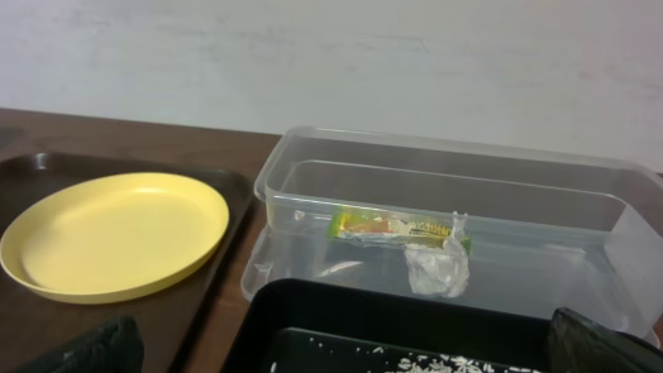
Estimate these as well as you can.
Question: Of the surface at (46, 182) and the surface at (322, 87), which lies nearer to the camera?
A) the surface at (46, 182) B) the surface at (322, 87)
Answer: A

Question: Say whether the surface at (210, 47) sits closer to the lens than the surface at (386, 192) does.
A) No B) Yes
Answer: A

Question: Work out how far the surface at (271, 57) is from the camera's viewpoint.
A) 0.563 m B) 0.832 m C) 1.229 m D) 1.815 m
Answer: A

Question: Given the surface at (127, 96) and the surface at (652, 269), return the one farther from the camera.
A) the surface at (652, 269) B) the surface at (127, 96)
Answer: B

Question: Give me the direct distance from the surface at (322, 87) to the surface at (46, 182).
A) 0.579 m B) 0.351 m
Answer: B

